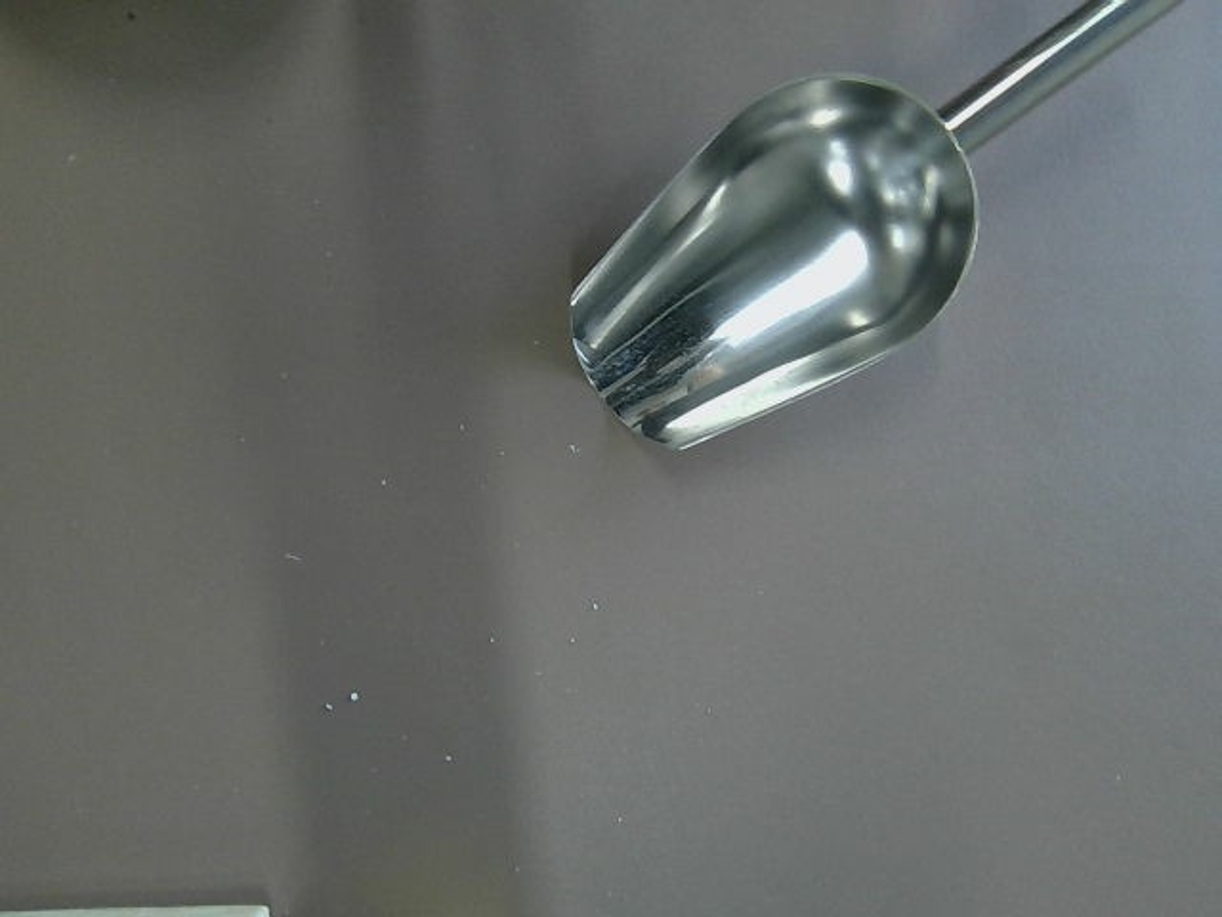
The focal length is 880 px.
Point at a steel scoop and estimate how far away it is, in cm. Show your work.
Pixel: (781, 260)
Endpoints: (777, 87), (963, 274)
Apparent span = √((963 - 777)² + (274 - 87)²) = 264 px
Actual span ≈ 9.0 cm
Distance = focal length × actual span / apparent span = 880 × 9.0 / 264 = 30.0 cm
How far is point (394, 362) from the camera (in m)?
0.34
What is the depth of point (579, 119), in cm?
33.6
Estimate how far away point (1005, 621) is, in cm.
34.6
